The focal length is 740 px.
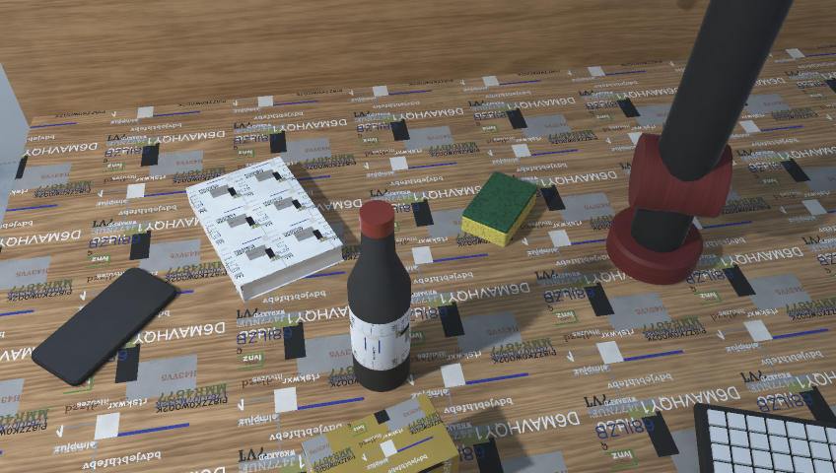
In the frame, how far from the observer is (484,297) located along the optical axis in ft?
2.817

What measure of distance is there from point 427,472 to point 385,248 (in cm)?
19.5

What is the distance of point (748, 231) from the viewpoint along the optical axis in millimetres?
943

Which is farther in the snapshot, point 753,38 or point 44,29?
point 44,29

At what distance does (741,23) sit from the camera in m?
0.623

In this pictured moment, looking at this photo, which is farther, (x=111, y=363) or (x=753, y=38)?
(x=111, y=363)

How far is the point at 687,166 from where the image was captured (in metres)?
0.764

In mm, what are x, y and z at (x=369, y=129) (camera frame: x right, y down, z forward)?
(-71, -156, 1075)

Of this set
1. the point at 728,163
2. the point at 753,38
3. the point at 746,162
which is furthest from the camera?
the point at 746,162

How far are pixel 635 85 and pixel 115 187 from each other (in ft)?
2.583

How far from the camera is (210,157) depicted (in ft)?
3.365

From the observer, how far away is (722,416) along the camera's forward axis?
73.5cm

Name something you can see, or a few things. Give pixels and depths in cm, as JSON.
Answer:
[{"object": "book", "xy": [264, 228], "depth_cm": 89.0}, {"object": "sponge", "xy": [499, 208], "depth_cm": 91.9}]

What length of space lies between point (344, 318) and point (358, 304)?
0.166m

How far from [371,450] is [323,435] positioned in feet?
0.146

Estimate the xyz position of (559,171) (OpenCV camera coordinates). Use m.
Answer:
(0.195, -0.089, 1.017)

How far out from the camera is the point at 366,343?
0.710m

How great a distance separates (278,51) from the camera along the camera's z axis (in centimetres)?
107.9
